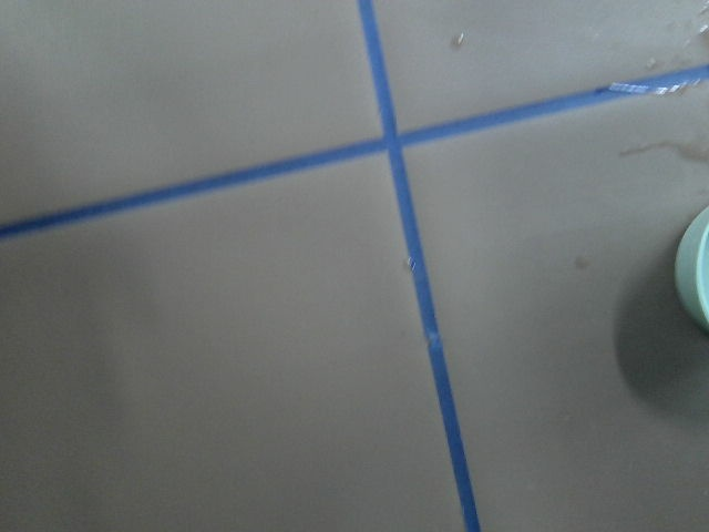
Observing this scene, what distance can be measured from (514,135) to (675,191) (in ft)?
0.366

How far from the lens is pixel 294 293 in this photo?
352 mm

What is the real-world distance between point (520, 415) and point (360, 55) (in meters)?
0.265

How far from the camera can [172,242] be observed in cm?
35.5

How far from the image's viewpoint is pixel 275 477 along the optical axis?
356mm

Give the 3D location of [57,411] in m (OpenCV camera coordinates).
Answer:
(-0.210, 0.100, 0.362)

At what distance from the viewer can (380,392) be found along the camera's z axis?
1.153 feet

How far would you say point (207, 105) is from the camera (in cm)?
35.2

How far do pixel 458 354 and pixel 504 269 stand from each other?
65 mm

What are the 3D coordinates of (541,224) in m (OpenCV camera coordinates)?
(0.124, -0.030, 0.344)

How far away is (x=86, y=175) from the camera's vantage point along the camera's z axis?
357 millimetres

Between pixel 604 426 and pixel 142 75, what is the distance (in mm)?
394

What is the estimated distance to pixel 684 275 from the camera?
33.4 centimetres

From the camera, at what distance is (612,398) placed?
0.344 metres

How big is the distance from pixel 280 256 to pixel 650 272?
247 mm

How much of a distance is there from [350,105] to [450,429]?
0.752 feet

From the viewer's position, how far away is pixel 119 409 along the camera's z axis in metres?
0.360

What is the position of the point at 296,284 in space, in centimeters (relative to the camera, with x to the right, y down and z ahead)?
(-4.0, 1.0, 35.2)
